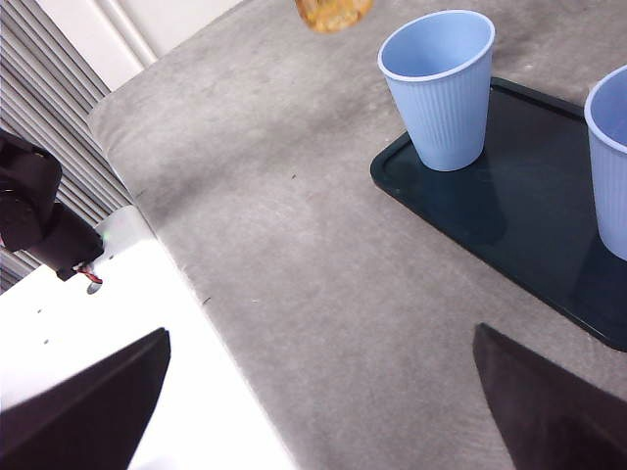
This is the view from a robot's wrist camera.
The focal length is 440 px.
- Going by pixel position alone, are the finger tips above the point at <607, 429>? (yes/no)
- Yes.
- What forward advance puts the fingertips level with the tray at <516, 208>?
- 222 mm in the pointing direction.
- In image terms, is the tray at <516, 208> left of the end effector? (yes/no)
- no
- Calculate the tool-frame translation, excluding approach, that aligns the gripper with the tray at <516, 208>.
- Move 150 mm right and 33 mm down.
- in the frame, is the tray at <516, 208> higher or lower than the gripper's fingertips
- The tray at <516, 208> is higher in the frame.
